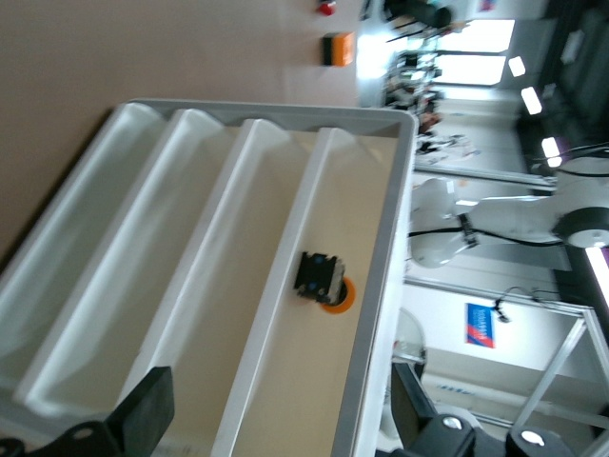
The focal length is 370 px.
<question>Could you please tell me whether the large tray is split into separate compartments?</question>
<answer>Yes, it is.</answer>
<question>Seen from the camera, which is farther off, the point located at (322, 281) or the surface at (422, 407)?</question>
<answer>the point located at (322, 281)</answer>
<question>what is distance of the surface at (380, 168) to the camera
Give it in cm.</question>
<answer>approx. 32.8 centimetres</answer>
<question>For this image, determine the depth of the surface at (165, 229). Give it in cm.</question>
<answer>approx. 32.3 centimetres</answer>
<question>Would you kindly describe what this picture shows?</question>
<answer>A sideways view from a robot gripper shows a pale divided tray on a brown surface, with a small black and orange item in one section and a white robot arm in the bright room behind.</answer>
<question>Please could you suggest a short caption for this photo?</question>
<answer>Robot gripper over a divided tray</answer>
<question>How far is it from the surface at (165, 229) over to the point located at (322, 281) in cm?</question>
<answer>approx. 14.8 centimetres</answer>
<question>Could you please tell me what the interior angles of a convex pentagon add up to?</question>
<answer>They add up to 540 degrees.</answer>
